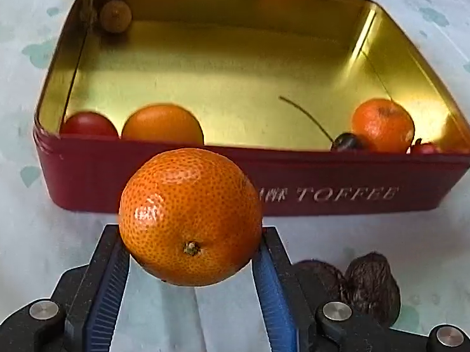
If the orange @ (188, 207) were nudged slightly to the left from the camera's view, would the orange @ (188, 207) and the red tomato @ (96, 124) end up further apart or closer together?
=> closer together
A mislabeled point sits on the red tomato @ (96, 124) although it was supposed to mark the orange @ (188, 207). Is the mistake an offset to the left or right?
=> left
In a top-to-bottom list of what's in the photo, would the red tomato @ (96, 124) be placed after the orange @ (188, 207)?
=> no
Suppose you list the objects from nearest to farthest relative to the camera. Is the orange @ (188, 207) listed later than the red tomato @ (96, 124)?
=> no
